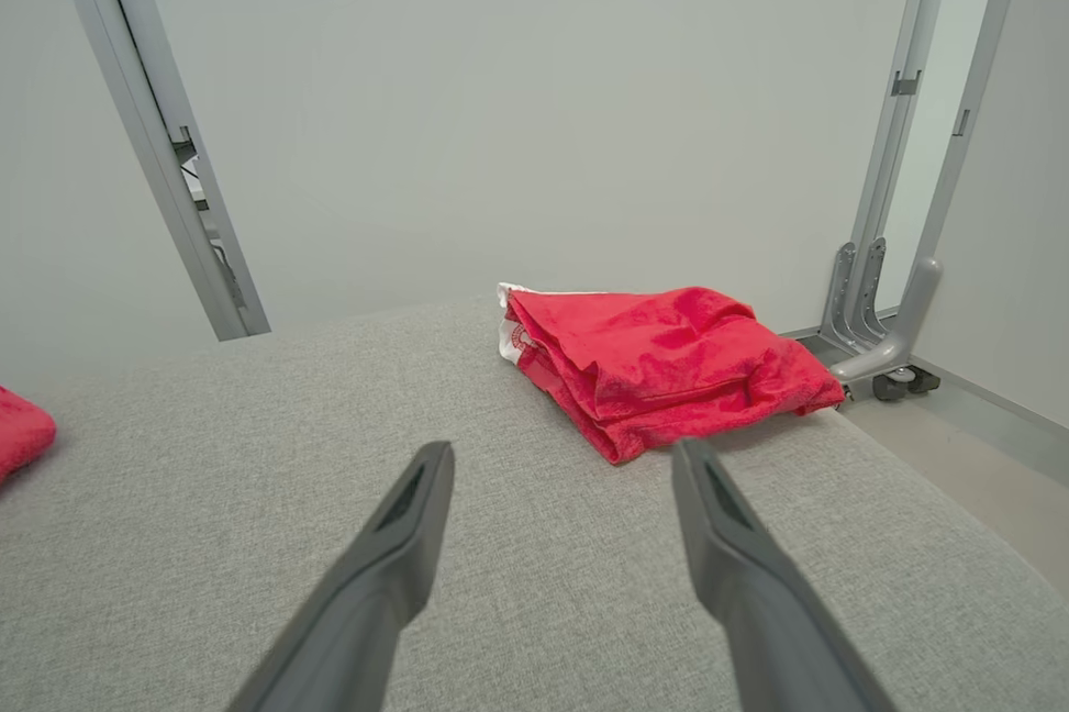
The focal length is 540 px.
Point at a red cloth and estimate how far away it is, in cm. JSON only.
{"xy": [660, 366], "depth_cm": 29.7}
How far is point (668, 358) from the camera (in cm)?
30.2
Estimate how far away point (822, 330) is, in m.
1.095
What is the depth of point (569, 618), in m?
0.218
